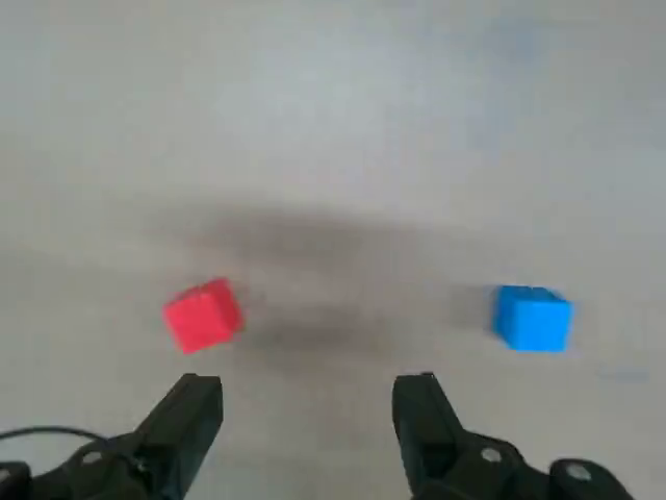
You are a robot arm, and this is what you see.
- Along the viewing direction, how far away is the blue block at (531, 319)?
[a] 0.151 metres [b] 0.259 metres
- b
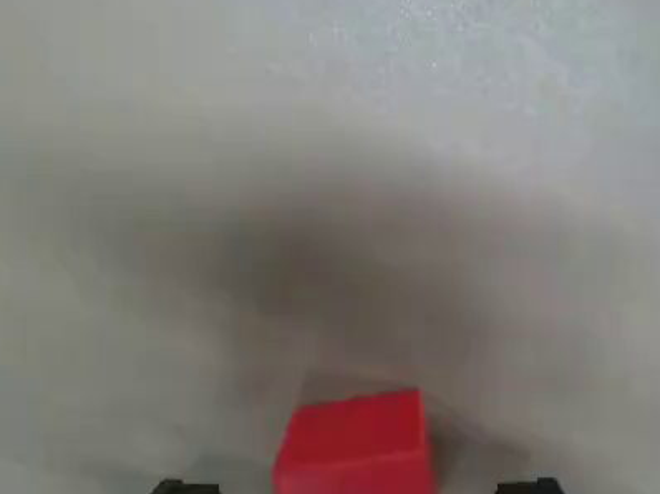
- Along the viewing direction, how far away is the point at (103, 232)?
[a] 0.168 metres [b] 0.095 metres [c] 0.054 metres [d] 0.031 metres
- a
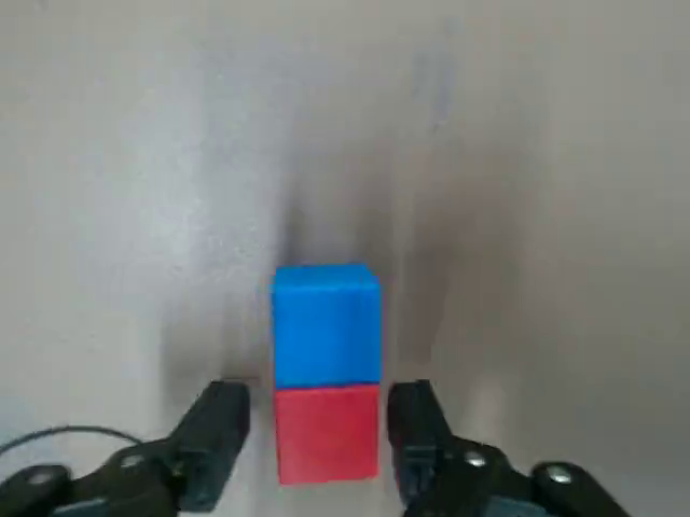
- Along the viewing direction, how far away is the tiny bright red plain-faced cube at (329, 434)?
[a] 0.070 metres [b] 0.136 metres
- b
